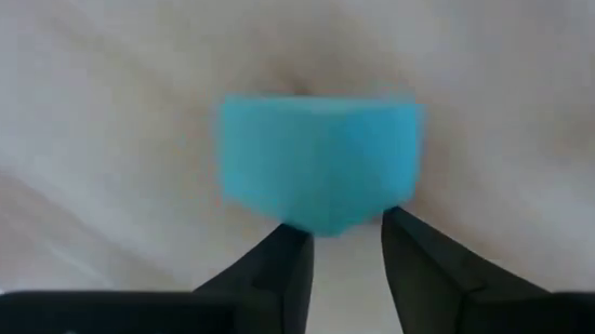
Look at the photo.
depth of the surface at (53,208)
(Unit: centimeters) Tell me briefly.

Maybe 10.7 cm.

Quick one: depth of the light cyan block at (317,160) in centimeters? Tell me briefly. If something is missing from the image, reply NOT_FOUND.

8.7 cm.

